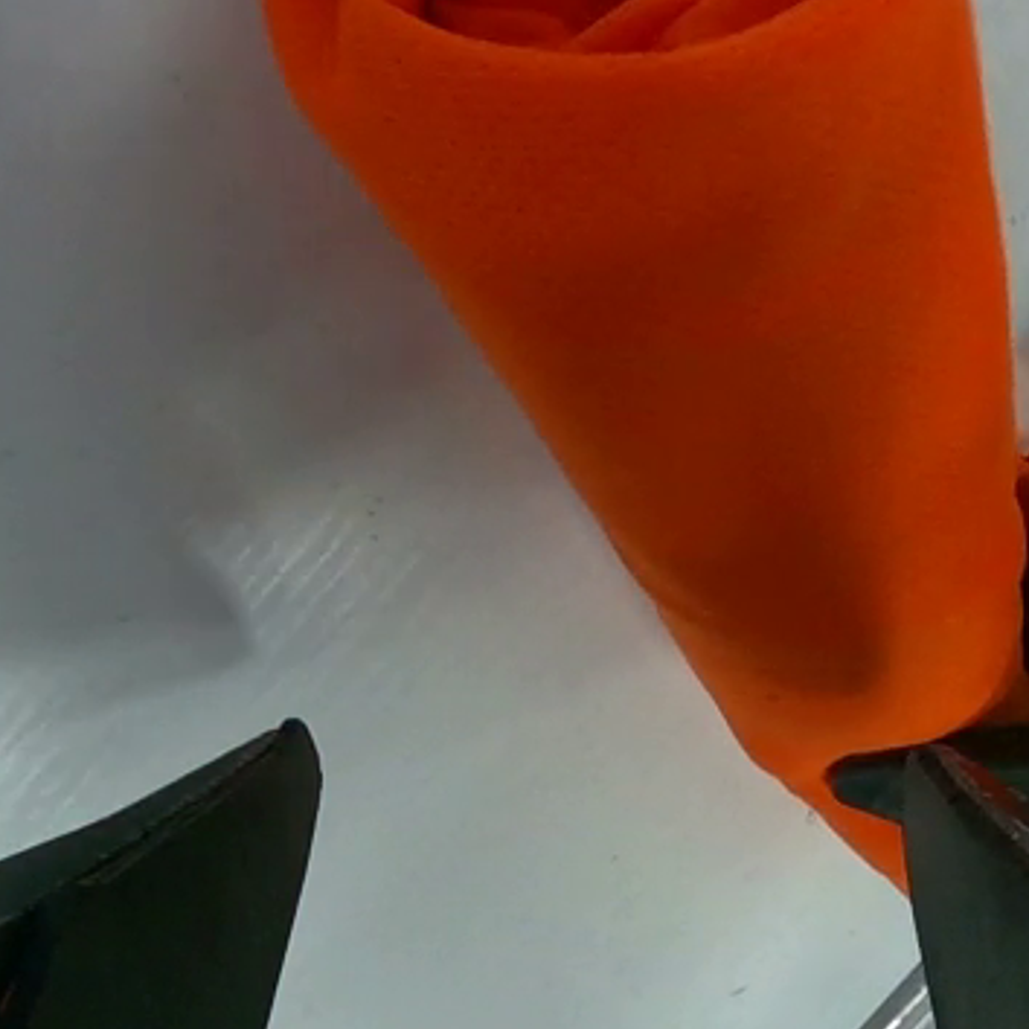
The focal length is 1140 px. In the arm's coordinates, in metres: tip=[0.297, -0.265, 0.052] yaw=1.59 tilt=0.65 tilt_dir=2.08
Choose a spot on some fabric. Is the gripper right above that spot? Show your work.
Fabric: pixel (678, 158)
Spot straight below the gripper: (463, 609)
Gap right in the picture ≈ 0.000 m
Gap up in the picture ≈ 0.078 m
Picture right, in the arm's axes = (cos(yaw), sin(yaw)) = (cos(1.59), sin(1.59)) = (-0.019, 1.000)
Picture up, in the arm's axes = (-sin(yaw), cos(yaw)) = (-1.000, -0.019)
Move = gap right × picture right + gap up × picture up = 0.000 × (-0.019, 1.000) + 0.078 × (-1.000, -0.019) = (-0.078, -0.001) m
New position = tip + move = (0.297, -0.265) + (-0.078, -0.001) = (0.219, -0.266) m
Distance to move = √((-0.078)² + (-0.001)²) = 0.078 m
Lined up (within 0.02 m)? 0.078 ≥ 0.02, so no
